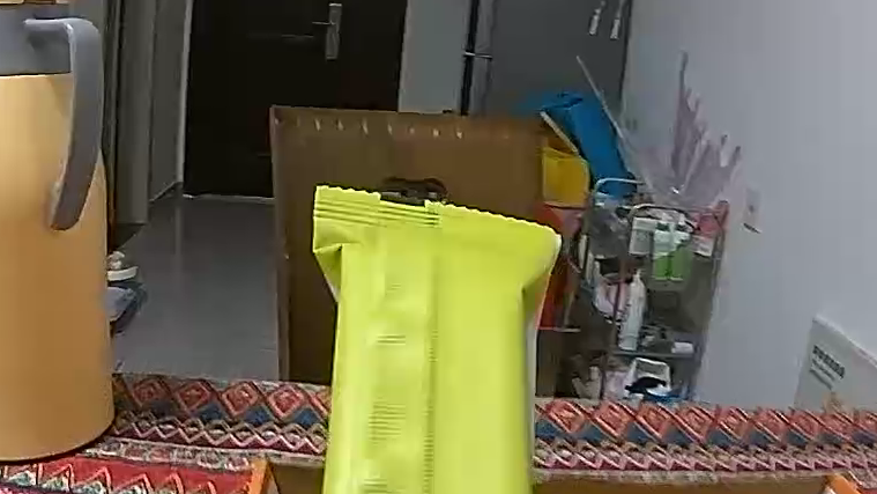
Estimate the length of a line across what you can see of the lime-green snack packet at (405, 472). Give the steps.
Physical size ≈ 3.4 cm
Edge pixels: (323, 470), (532, 477)
Size in pixels = √((532 − 323)² + (477 − 470)²) = 209 px
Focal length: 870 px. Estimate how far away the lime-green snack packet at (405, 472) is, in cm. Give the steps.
Depth = focal length × physical size ÷ size in pixels = 870 × 3.4 ÷ 209 = 14.2 cm
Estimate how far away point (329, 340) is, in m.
1.161
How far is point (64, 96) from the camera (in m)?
0.480
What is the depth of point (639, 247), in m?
2.071
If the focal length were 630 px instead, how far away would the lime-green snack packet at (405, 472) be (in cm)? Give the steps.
Depth = focal length × physical size ÷ size in pixels = 630 × 3.4 ÷ 209 = 10.2 cm
